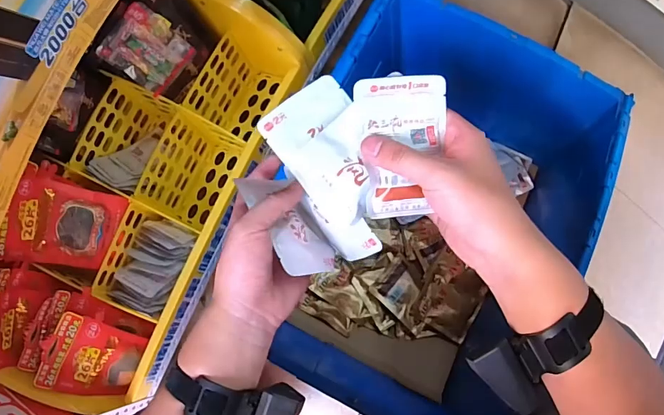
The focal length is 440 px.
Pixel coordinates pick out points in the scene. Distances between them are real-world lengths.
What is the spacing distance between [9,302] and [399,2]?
729 mm

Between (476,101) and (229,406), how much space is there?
0.706 m

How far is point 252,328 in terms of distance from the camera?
0.328 meters

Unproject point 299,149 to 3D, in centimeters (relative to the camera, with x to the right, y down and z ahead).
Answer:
(-2.3, -4.4, 32.6)

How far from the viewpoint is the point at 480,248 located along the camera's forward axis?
0.289 meters

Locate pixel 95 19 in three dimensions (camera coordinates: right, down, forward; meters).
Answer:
(-0.165, -0.146, 0.268)

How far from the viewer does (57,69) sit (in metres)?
0.255

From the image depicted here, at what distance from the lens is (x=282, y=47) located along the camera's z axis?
2.137 ft

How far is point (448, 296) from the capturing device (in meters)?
0.807

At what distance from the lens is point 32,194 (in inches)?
20.00

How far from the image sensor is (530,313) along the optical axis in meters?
0.280

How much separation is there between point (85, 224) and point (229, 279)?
0.356 meters

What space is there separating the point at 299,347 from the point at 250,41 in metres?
0.488

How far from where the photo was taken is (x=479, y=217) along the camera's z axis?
0.281 metres

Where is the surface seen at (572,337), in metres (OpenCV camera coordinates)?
(0.171, 0.082, 0.265)

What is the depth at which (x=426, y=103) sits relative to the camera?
0.325 metres
